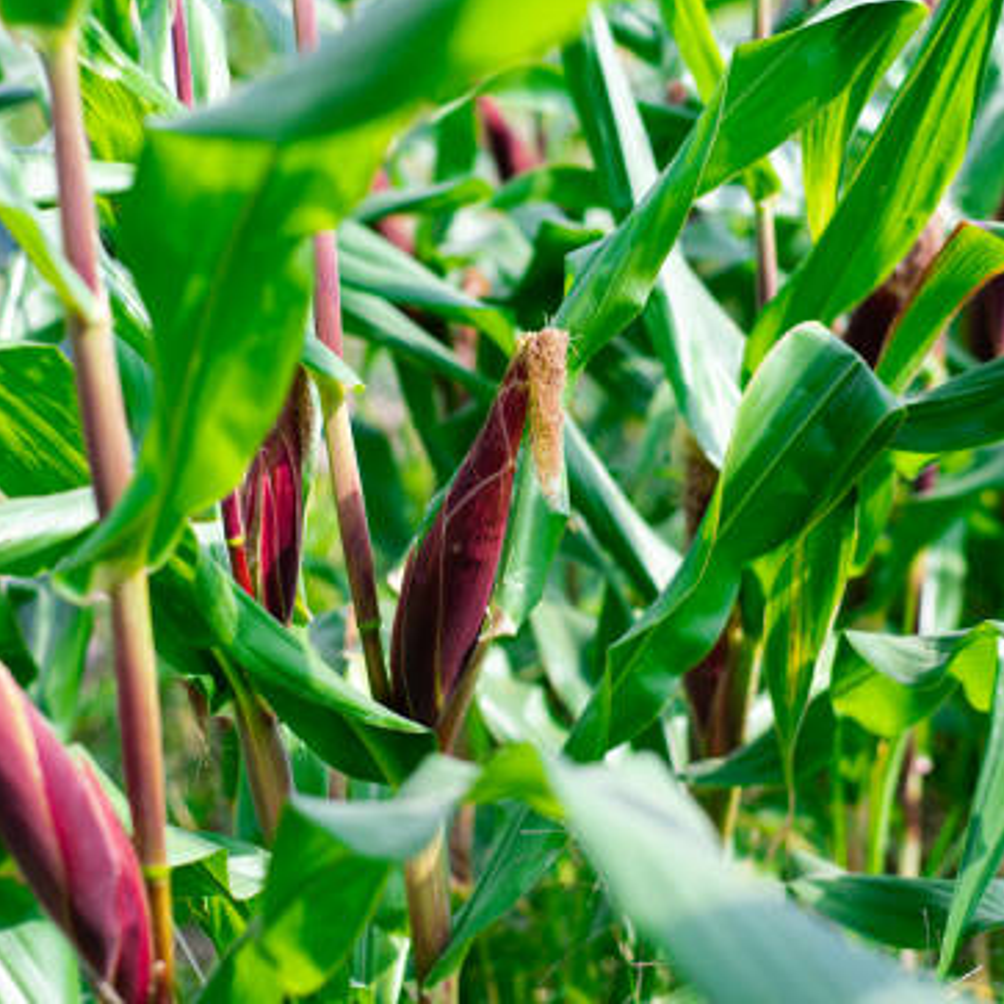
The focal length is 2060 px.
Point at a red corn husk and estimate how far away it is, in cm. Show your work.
Position in the image: (474, 532)
Edges: (402, 712), (554, 330)
Size in pixels = √((554 − 402)² + (712 − 330)²) = 411 px
Real size ≈ 20.9 cm
Depth = focal length × real size ÷ size in pixels = 2060 × 20.9 ÷ 411 = 104.8 cm
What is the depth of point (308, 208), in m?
0.827
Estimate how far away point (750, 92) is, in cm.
114.5
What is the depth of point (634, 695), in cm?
112.8
